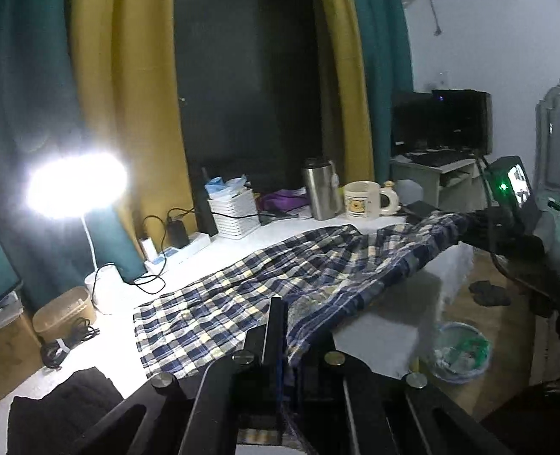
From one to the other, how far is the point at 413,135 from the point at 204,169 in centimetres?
131.4

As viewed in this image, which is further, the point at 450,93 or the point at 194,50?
the point at 450,93

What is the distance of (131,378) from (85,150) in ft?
1.345

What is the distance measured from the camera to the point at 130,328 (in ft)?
1.369

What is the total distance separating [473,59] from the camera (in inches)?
48.91

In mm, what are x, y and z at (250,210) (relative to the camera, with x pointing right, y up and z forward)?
(-79, 47, 713)

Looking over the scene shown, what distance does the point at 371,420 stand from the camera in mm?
51

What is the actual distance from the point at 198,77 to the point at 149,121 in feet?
0.802

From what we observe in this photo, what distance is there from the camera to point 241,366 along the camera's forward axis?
76 millimetres

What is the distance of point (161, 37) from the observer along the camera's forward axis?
0.441m

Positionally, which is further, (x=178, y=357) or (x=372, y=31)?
(x=372, y=31)

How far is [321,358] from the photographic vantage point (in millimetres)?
83

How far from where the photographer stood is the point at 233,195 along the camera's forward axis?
25.92 inches

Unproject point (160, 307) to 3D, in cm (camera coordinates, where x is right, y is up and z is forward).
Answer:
(-24.0, -15.7, 46.6)

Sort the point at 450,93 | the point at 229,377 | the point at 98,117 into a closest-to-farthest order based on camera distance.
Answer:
the point at 229,377
the point at 98,117
the point at 450,93

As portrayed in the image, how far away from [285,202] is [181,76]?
1.592ft

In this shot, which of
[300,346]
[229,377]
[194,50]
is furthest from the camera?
[194,50]

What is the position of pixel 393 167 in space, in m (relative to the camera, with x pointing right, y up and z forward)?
(0.619, 0.336, 1.326)

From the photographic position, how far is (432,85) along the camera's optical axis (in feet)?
5.151

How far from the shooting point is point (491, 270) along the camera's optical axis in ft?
4.255

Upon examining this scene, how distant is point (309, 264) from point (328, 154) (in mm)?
639

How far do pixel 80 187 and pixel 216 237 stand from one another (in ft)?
1.400

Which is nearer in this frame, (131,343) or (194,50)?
(131,343)
